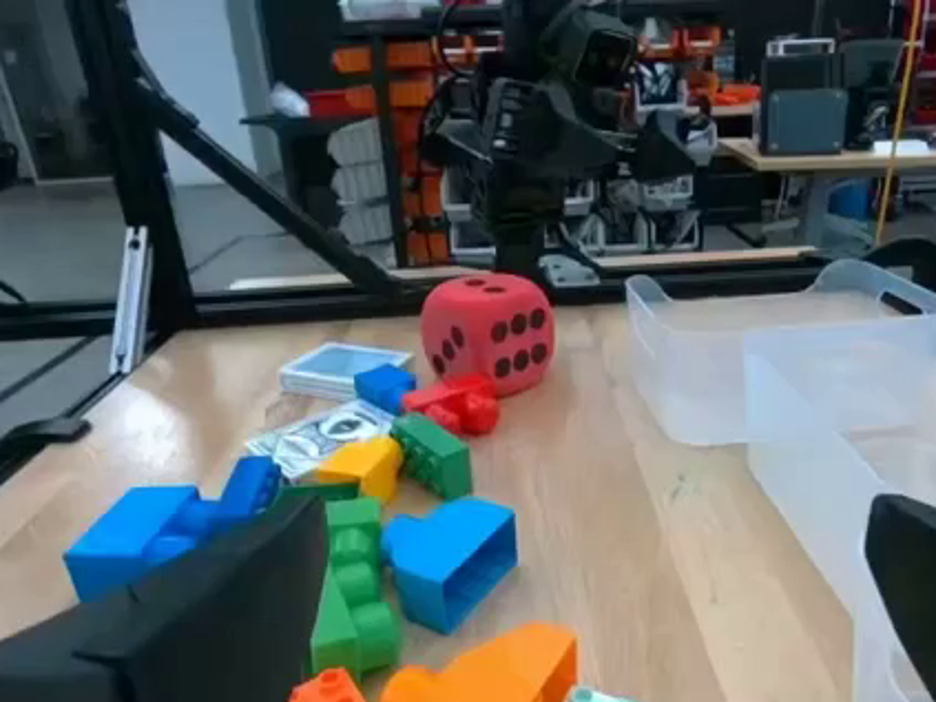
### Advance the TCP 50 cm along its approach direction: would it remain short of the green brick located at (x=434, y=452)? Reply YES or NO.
NO

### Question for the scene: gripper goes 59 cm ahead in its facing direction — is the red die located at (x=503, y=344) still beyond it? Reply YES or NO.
NO

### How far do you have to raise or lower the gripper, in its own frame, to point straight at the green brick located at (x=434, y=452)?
10.2 cm down

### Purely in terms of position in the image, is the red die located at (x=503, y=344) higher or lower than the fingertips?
higher

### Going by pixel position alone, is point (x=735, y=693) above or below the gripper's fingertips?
below

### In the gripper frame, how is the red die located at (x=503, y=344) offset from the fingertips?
3.2 cm left; 7.5 cm down; 35.9 cm forward

